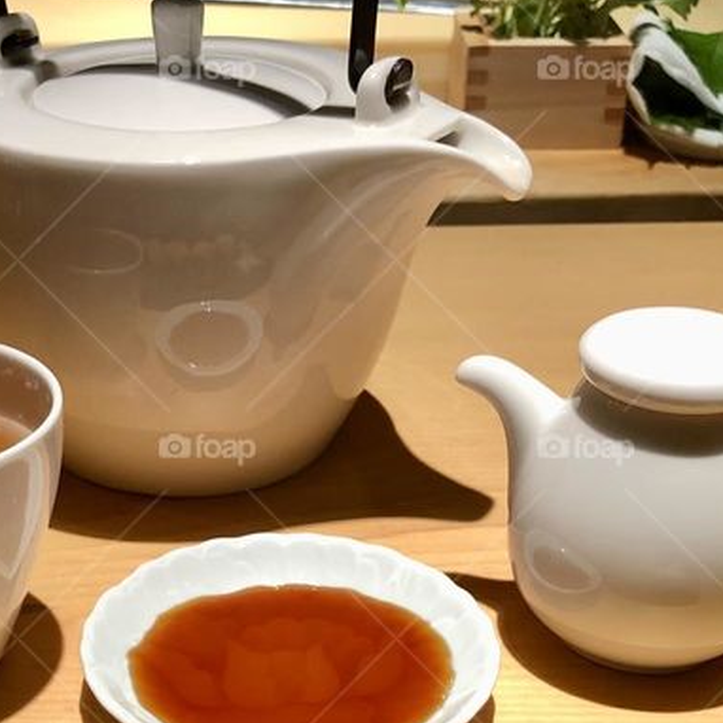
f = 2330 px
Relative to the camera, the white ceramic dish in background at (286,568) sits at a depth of 60.3 centimetres.
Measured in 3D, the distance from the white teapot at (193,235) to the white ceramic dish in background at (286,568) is 8.9 centimetres.
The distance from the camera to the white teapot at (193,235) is 58.3 centimetres.
